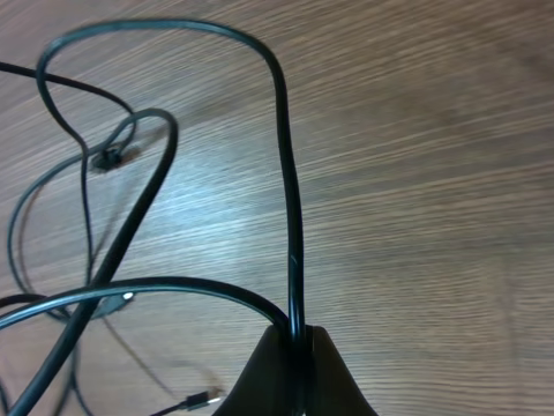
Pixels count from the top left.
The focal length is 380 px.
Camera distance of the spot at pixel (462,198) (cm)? 18.9 centimetres
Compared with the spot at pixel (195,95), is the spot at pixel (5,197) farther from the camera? yes
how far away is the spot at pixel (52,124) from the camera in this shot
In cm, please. 30.9 centimetres
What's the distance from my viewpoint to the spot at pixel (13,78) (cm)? 32.1 centimetres
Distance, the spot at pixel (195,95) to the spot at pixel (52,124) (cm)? 14.0 centimetres
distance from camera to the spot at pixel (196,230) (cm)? 26.3 centimetres
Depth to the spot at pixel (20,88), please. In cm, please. 31.9 centimetres
